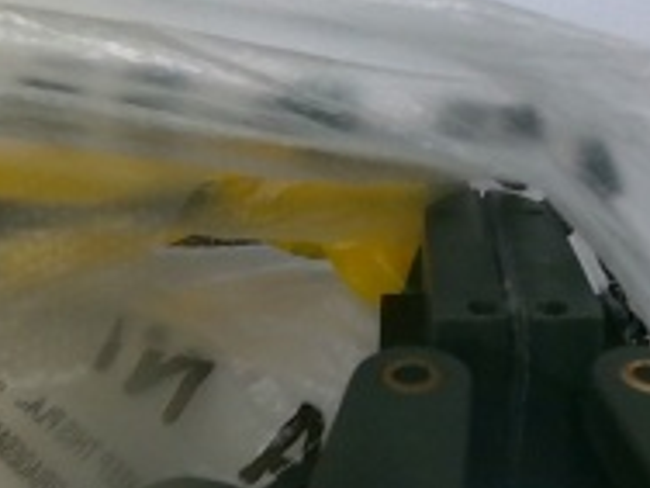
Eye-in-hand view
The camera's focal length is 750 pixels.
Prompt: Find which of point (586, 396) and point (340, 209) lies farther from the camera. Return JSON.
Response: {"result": "point (340, 209)"}

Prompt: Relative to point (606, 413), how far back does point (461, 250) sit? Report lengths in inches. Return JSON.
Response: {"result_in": 0.9}

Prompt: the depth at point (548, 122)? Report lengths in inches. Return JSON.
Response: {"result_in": 4.1}

